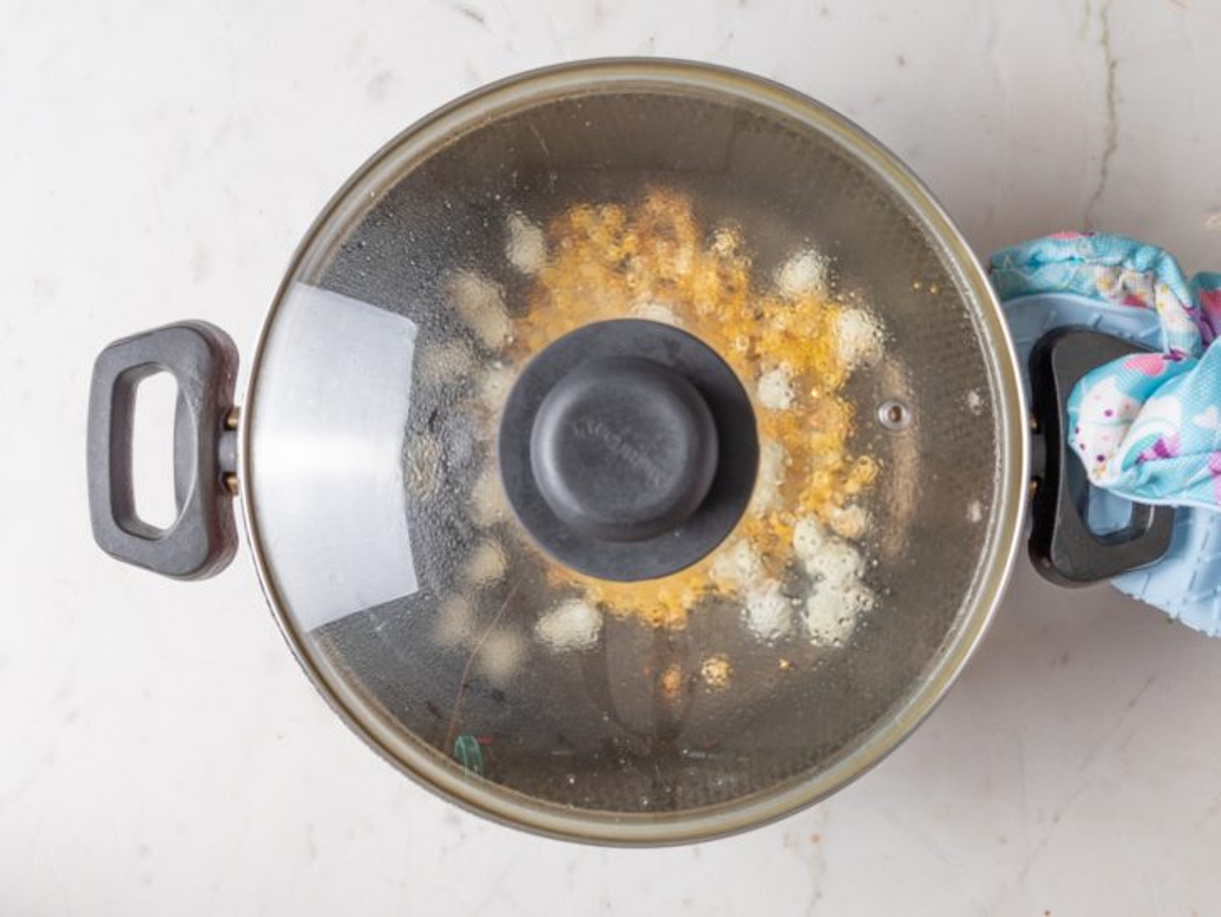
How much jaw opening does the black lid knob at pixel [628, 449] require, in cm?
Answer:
7.3
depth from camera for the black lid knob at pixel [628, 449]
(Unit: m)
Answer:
0.525
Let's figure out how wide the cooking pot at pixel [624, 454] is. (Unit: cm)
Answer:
23.2
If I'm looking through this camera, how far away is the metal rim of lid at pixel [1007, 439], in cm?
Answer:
56.2
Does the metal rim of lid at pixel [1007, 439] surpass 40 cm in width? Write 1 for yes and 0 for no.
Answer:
0
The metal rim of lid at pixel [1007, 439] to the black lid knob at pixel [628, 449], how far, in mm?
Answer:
119
